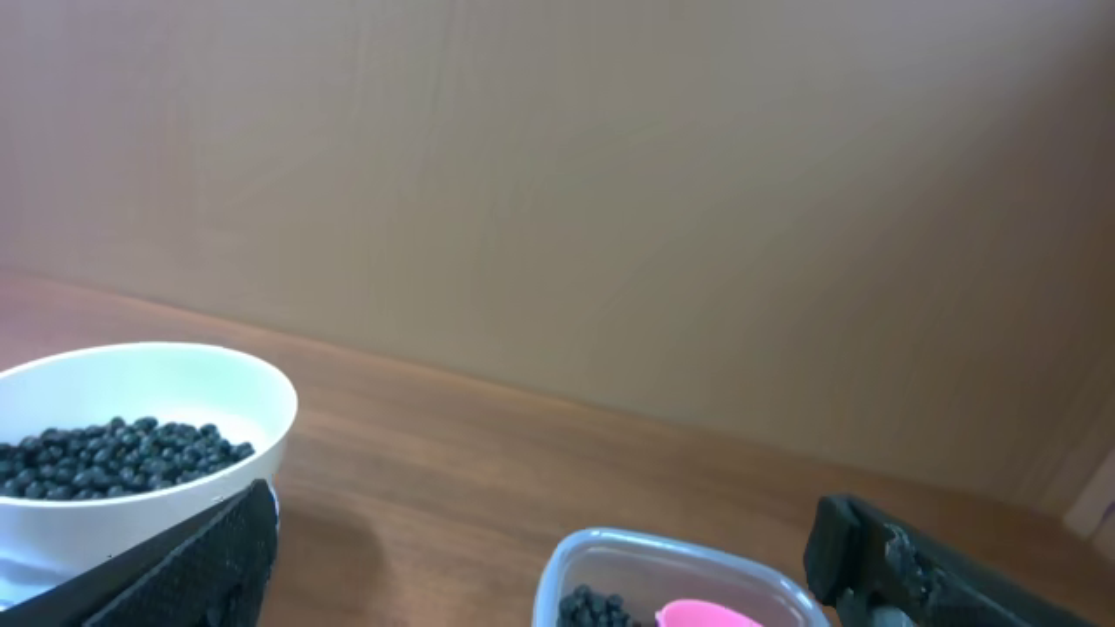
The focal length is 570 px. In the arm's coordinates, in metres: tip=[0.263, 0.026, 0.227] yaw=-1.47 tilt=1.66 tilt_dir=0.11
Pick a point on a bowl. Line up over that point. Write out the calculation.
Bowl: at (195, 384)
Where the gripper would land: below the picture
Offset right in the picture ≈ -0.223 m
Offset up in the picture ≈ 0.274 m
Picture right, in the arm's axes = (cos(yaw), sin(yaw)) = (cos(-1.47), sin(-1.47)) = (0.101, -0.995)
Picture up, in the arm's axes = (-sin(yaw), cos(yaw)) = (0.995, 0.101)
Move = offset right × picture right + offset up × picture up = -0.223 × (0.101, -0.995) + 0.274 × (0.995, 0.101) = (0.250, 0.250) m
Target = tip + move = (0.263, 0.026) + (0.250, 0.250) = (0.513, 0.276) m
Length of the move = √(0.250² + 0.250²) = 0.354 m
Lined up to begin with (within 0.02 m)? 0.354 ≥ 0.02, so no
